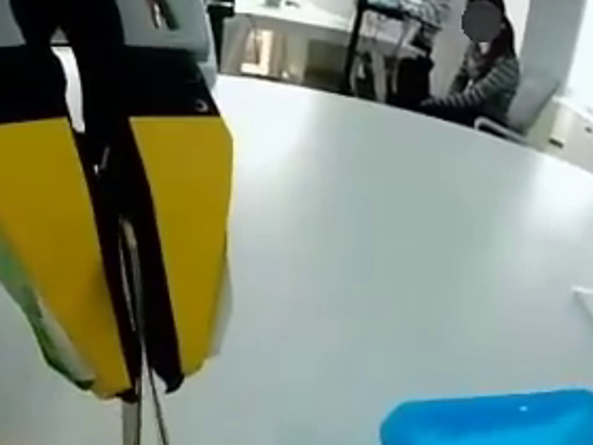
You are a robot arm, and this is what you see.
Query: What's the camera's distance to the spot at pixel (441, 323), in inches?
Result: 10
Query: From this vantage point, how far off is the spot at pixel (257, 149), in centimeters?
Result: 42
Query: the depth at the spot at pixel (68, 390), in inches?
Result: 6
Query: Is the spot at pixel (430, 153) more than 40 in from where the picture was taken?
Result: no
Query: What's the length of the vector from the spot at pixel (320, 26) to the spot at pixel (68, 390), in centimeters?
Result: 209
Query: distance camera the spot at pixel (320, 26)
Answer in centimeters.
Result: 199
